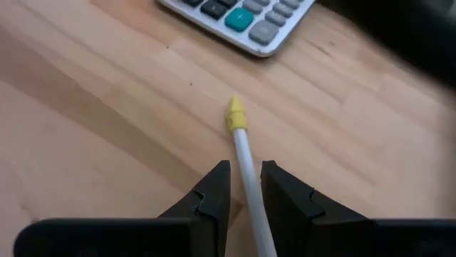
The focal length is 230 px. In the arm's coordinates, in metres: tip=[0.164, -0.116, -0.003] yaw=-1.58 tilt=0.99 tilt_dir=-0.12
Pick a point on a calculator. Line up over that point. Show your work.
Calculator: at (255, 23)
Spot straight below the gripper: (243, 178)
Error right in the image ~ 0.011 m
Error up in the image ~ 0.120 m
Image right, in the arm's axes = (cos(yaw), sin(yaw)) = (cos(-1.58), sin(-1.58)) = (-0.009, -1.000)
Image up, in the arm's axes = (-sin(yaw), cos(yaw)) = (1.000, -0.009)
Move = error right * image right + error up * image up = 0.011 * (-0.009, -1.000) + 0.120 * (1.000, -0.009) = (0.120, -0.012) m
New position = tip + move = (0.164, -0.116) + (0.120, -0.012) = (0.284, -0.128) m
Length of the move = sqrt(0.120**2 + (-0.012)**2) = 0.121 m
Lined up to begin with (within 0.02 m)? 0.121 >= 0.02, so no
